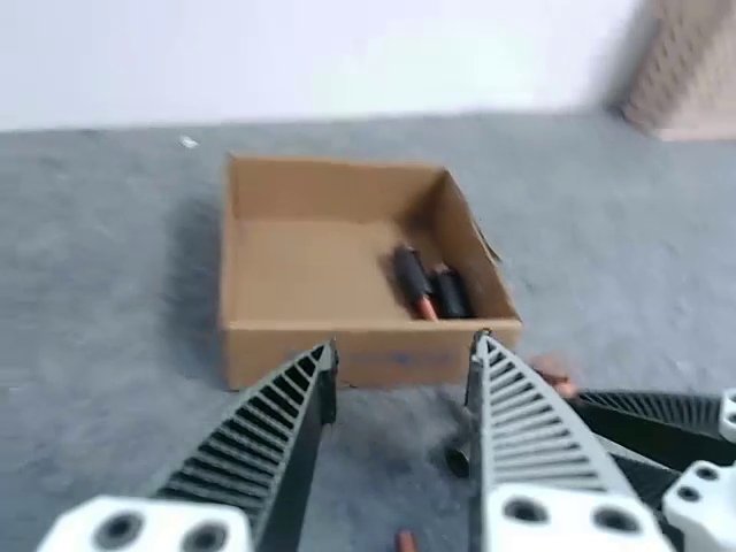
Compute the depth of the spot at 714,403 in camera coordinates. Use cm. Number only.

17.9

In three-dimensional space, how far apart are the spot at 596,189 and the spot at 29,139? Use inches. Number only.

18.8

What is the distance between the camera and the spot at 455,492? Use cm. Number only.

25.3

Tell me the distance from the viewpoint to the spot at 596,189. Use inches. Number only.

18.3

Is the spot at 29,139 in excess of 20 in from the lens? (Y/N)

N

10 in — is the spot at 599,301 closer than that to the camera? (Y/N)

N

